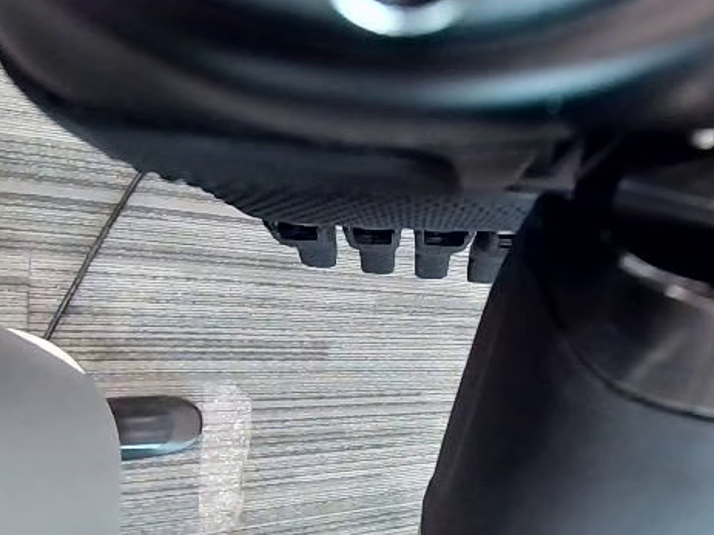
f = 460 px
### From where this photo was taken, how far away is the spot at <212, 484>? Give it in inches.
around 20.4 in

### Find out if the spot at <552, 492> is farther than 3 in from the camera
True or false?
false

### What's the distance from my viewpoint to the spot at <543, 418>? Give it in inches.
around 1.8 in

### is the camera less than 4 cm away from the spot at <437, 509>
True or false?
false

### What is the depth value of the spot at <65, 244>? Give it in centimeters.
around 53.2 cm

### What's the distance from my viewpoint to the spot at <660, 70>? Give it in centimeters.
around 4.5 cm

